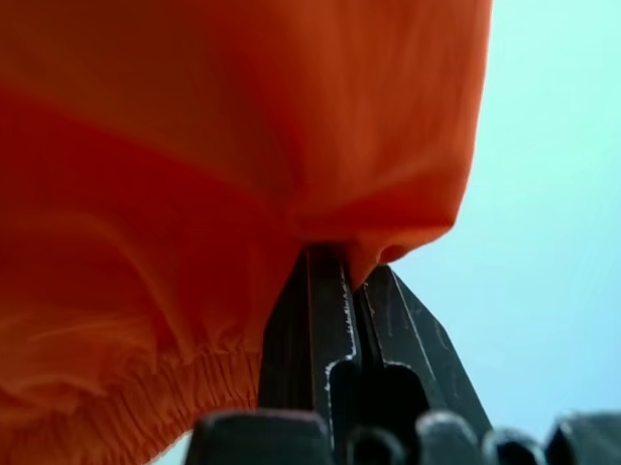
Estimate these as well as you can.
The depth of the gathered elastic waistband located at (140, 411) is 118 mm.
The gathered elastic waistband located at (140, 411) and point (346, 287) are 87 mm apart.
The distance separating point (385, 235) and point (11, 438) is roughly 130 mm.
Comparing how far point (346, 287) and point (11, 438) are from the camera, the nearer is point (346, 287).
Point (273, 326) is at a depth of 68 mm.
Going straight from point (273, 326) to point (356, 205) covers 26 mm.
Relative to the camera, point (311, 274) sits at a depth of 72 mm.
